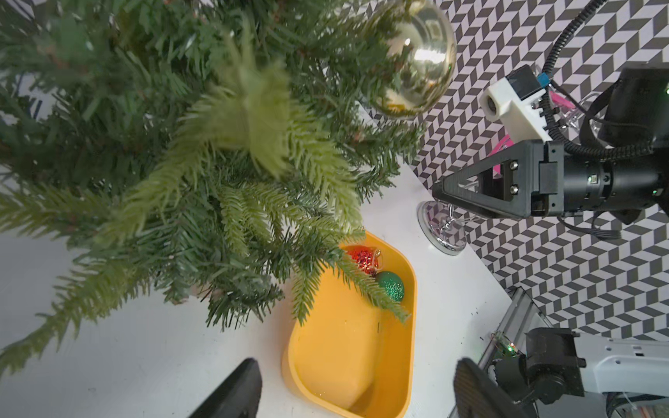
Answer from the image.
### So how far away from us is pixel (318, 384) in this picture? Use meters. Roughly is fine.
Around 0.34 m.

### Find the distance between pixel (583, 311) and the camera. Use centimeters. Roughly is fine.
It's roughly 62 cm from the lens.

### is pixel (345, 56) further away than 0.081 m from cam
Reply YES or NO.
YES

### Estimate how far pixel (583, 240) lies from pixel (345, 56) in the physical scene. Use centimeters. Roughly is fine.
About 73 cm apart.

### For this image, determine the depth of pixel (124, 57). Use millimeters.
Roughly 100 mm from the viewpoint.

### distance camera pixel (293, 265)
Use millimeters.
Estimated at 183 mm.

